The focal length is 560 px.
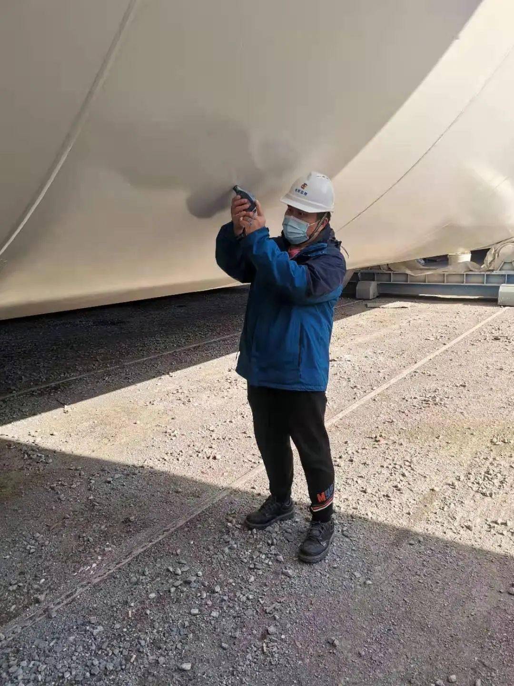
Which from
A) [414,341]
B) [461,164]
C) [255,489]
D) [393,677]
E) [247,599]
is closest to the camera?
[393,677]

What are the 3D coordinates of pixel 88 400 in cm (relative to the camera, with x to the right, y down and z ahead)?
(-118, 40, 392)

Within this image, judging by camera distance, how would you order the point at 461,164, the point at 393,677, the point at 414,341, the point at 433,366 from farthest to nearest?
1. the point at 414,341
2. the point at 433,366
3. the point at 461,164
4. the point at 393,677

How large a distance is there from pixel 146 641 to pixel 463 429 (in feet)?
7.54

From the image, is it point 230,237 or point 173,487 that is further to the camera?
point 173,487

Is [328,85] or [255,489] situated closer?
[328,85]

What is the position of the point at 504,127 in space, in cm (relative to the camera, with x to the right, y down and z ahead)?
(155, -135, 351)

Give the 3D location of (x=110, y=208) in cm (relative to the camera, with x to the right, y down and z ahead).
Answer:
(-60, -55, 226)

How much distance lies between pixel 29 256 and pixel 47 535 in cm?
117

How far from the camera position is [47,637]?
5.94 feet

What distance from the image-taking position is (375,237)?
4289mm

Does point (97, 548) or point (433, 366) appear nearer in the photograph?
point (97, 548)

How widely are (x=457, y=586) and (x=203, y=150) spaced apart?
1.92 metres

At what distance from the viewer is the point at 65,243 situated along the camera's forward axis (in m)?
2.31

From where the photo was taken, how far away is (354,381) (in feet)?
14.3

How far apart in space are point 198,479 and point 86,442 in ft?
2.69

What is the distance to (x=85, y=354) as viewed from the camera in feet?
16.7

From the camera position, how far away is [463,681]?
1.63 meters

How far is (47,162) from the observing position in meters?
1.85

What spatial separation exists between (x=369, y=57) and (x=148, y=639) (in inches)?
89.5

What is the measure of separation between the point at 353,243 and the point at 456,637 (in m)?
2.95

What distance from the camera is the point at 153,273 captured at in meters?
3.09

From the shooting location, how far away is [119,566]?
215 cm
